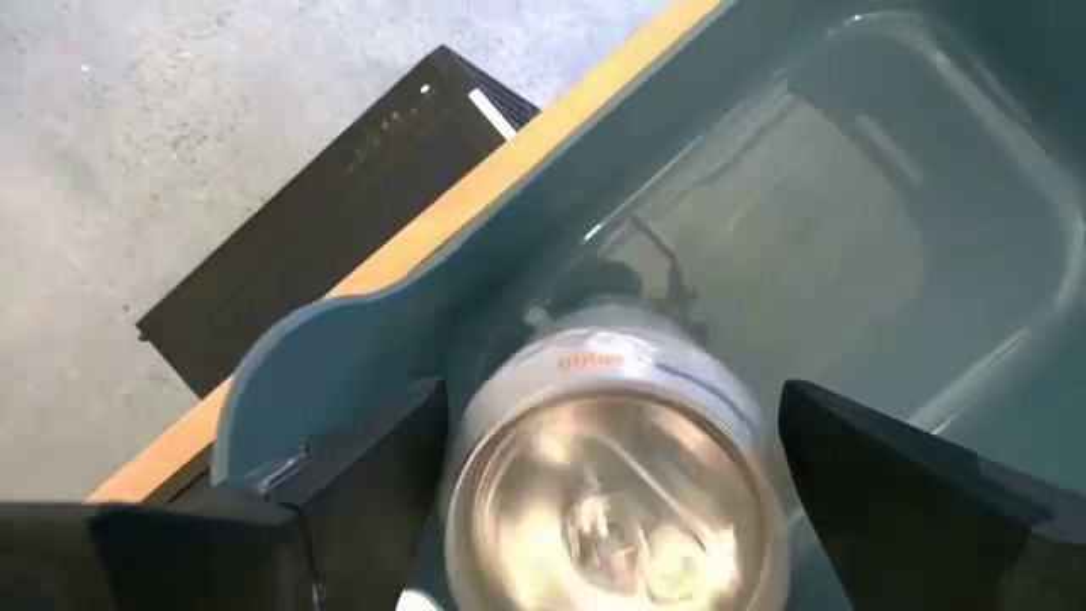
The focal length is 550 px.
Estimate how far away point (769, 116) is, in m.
0.206
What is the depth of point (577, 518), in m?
0.098
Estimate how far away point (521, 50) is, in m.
0.975
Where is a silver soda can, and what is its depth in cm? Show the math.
Location: (613, 506)
Edges: (450, 458), (764, 458)
Size in the image = 764 - 450 = 314 px
Actual size ~ 5.3 cm
Distance = focal length * actual size / size in the image = 550 * 5.3 / 314 = 9.3 cm
